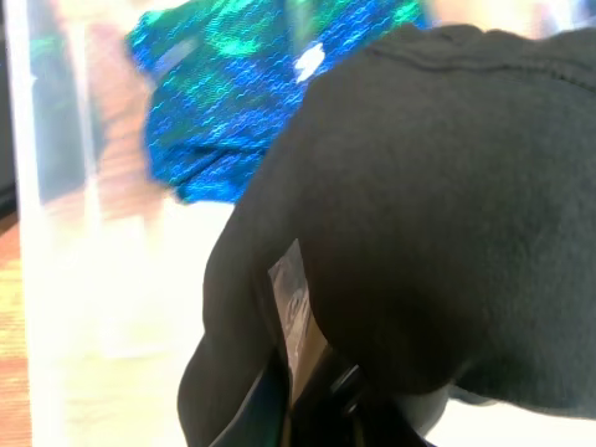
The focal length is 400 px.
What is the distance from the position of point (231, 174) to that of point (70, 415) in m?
0.212

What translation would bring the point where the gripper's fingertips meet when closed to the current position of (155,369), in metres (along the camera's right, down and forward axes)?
(-0.110, 0.074, 0.209)

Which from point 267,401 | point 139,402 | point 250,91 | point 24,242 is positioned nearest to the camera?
point 267,401

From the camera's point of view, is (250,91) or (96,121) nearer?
(250,91)

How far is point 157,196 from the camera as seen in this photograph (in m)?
0.325

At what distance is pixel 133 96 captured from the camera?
341 millimetres

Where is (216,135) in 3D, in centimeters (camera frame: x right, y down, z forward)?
(-5.5, -5.9, 27.7)

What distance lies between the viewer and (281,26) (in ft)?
0.953

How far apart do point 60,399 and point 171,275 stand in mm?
119

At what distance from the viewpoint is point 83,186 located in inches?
13.02

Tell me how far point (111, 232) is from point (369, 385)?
0.977ft

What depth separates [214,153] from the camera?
279 millimetres

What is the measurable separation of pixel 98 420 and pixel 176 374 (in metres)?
0.065

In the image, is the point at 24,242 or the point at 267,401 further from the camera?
the point at 24,242

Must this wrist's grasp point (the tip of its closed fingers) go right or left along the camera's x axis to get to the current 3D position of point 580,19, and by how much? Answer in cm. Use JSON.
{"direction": "right", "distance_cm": 22.3}

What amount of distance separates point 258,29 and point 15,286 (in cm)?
26.7

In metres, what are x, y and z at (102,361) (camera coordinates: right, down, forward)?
(-0.145, 0.103, 0.307)

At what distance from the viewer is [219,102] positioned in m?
0.280

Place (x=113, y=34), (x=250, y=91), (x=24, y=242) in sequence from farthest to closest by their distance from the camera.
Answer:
(x=113, y=34), (x=24, y=242), (x=250, y=91)

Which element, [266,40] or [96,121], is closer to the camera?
[266,40]

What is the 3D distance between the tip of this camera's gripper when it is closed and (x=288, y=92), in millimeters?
220

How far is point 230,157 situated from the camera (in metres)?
0.279

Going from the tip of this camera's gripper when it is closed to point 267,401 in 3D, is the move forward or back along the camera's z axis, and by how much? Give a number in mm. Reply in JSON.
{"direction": "back", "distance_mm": 29}

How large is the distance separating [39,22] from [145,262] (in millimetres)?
231

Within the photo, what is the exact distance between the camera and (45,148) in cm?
33.8

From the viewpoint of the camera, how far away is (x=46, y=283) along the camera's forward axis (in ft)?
1.049

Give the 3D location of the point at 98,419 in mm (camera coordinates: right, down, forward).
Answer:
(-145, 142, 301)
